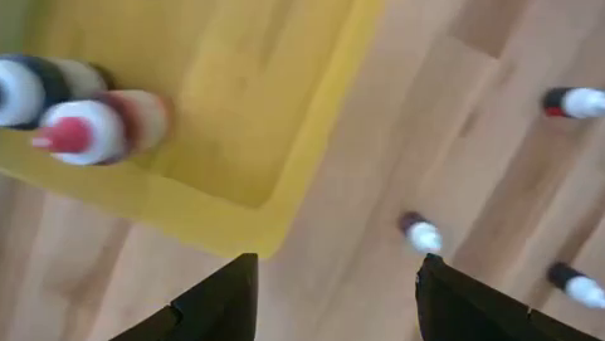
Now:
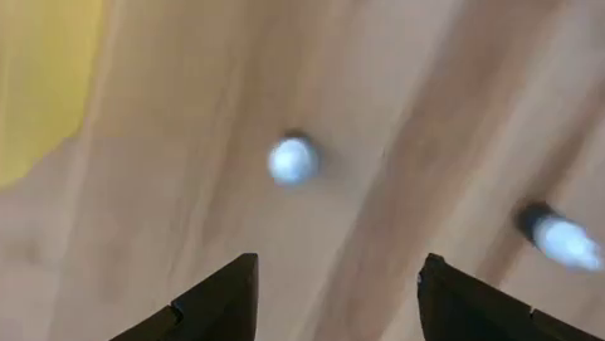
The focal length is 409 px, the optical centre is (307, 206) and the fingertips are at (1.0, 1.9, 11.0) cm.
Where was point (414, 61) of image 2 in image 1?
[493, 173]
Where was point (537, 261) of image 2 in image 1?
[562, 300]
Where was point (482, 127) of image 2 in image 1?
[531, 215]
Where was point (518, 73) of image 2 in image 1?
[555, 183]
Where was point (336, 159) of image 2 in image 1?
[439, 232]
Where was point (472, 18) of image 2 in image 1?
[530, 149]
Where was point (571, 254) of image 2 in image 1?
[587, 297]
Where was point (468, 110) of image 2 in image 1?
[523, 203]
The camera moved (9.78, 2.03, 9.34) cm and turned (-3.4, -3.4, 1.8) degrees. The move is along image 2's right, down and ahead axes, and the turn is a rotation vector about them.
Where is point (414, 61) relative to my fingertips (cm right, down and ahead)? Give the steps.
In image 1: (493, 173)
Lens distortion: small
Without the rotation = (493, 173) rotated by (3.4, 3.4, -1.8) degrees = (523, 141)
Shift in x = 523 - 414 = 109 px
Pixels from centre = 523 - 307 = 216 px
Depth = (focal length · move right - pixels from centre · move ahead) / shift = (409 · 9.78 - 216 · 9.34) / 109 = (4000.02 - 2017.44) / 109 = 1982.58 / 109 = 18.2 cm
Right of the camera = (x - centre x) · depth / focal length = (414 - 307) · 18.2 / 409 = 4.8 cm
Down from the camera = (y - centre y) · depth / focal length = (61 - 206) · 18.2 / 409 = -6.5 cm
Offset = (right, down, depth) - fingertips = (4.8, -6.5, 18.2) - (1.0, 1.9, 11.0) = (3.8, -8.4, 7.2) cm
Is that point where the fingertips would close? no
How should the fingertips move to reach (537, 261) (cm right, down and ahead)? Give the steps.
In image 1: (562, 300)
Lens distortion: small
Without the rotation = (562, 300) rotated by (3.4, 3.4, -1.8) degrees = (596, 269)
Shift in x = 596 - 537 = 59 px
Pixels from centre = 596 - 307 = 289 px
Depth = (focal length · move right - pixels from centre · move ahead) / shift = (409 · 9.78 - 289 · 9.34) / 59 = (4000.02 - 2699.26) / 59 = 1300.76 / 59 = 22.0 cm
Right of the camera = (x - centre x) · depth / focal length = (537 - 307) · 22.0 / 409 = 12.4 cm
Down from the camera = (y - centre y) · depth / focal length = (261 - 206) · 22.0 / 409 = 3.0 cm
Offset = (right, down, depth) - fingertips = (12.4, 3.0, 22.0) - (1.0, 1.9, 11.0) = (11.4, 1.1, 11.0) cm
Is that point where the fingertips would close? no
